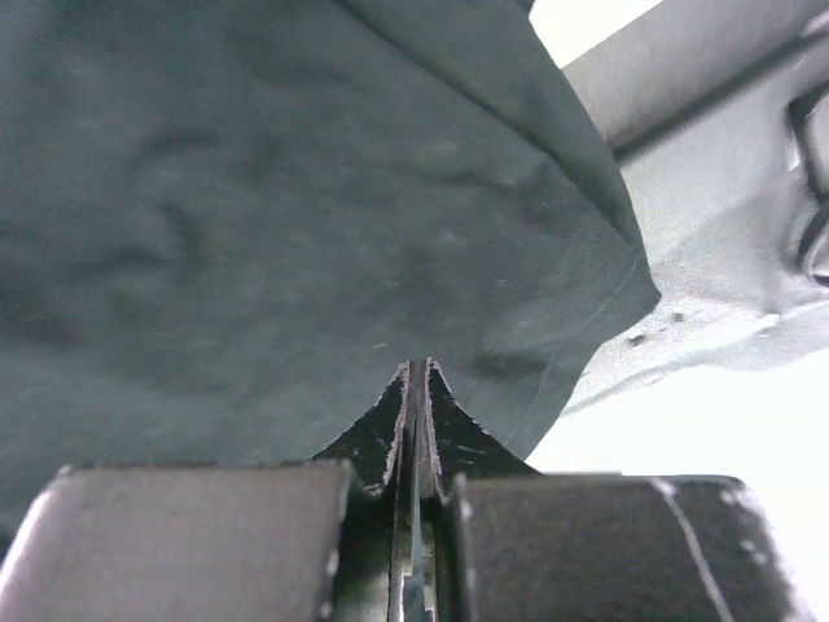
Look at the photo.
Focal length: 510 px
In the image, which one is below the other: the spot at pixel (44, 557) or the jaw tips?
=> In the image, the spot at pixel (44, 557) is below the jaw tips.
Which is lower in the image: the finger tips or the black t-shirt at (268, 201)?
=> In the image, the finger tips appear lower than the black t-shirt at (268, 201).
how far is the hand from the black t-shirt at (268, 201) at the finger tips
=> Looks like 7.4 cm.
